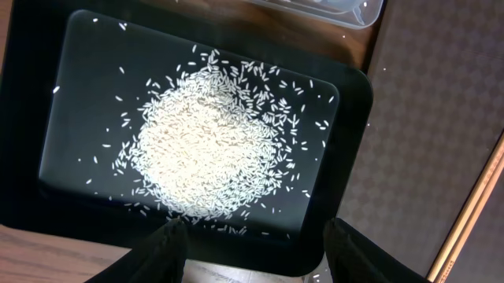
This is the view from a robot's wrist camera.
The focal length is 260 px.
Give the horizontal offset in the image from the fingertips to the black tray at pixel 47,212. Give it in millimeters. That's 173 millimeters left.
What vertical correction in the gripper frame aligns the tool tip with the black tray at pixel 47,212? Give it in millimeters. Go 75 millimeters down.
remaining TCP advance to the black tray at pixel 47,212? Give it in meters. The black tray at pixel 47,212: 0.093 meters.
